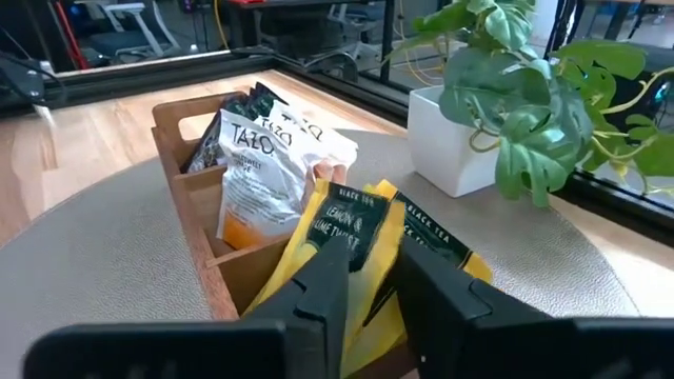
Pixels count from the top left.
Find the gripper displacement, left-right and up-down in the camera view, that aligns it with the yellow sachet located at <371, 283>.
0.2 centimeters to the left, 0.4 centimeters down.
